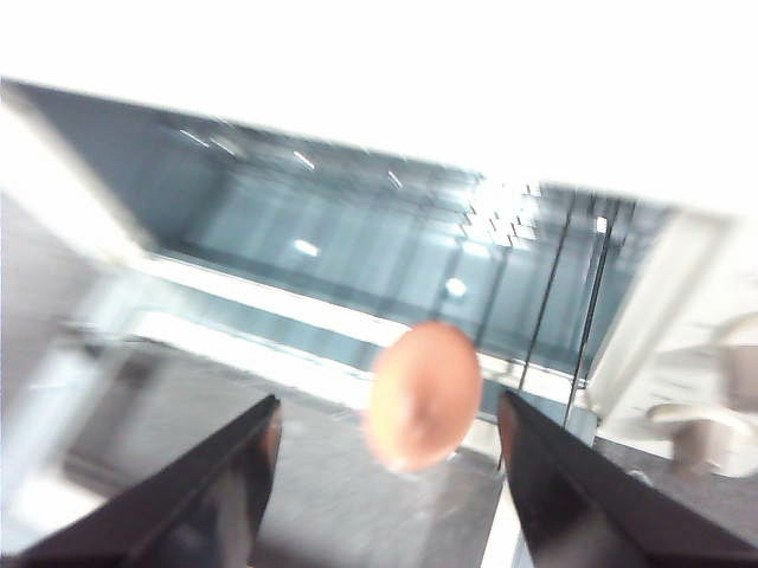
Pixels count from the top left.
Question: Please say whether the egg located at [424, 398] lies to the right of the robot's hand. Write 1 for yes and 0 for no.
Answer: 1

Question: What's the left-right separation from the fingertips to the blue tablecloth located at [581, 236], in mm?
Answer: This image doesn't seem to have a blue tablecloth in it.

